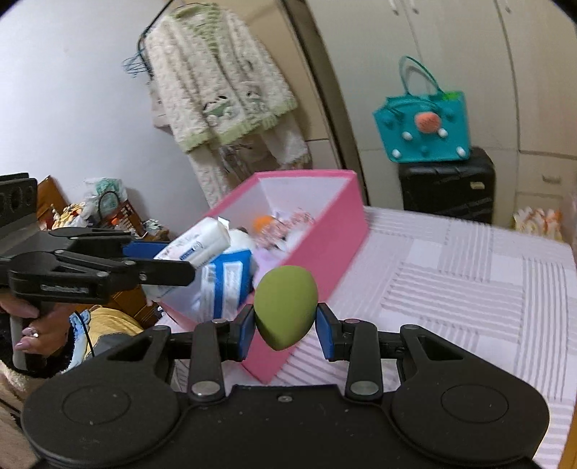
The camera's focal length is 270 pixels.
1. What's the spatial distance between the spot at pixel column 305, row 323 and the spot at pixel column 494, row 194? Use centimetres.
Roughly 90.4 cm.
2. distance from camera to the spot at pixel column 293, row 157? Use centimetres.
Roughly 129.4 cm.
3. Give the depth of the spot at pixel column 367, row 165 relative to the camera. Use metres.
Roughly 1.096 m.
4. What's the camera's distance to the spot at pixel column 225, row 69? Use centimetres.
Roughly 89.6 cm.
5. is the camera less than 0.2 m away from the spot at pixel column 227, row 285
Nope.
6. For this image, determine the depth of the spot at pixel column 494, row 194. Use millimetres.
Roughly 680 mm.
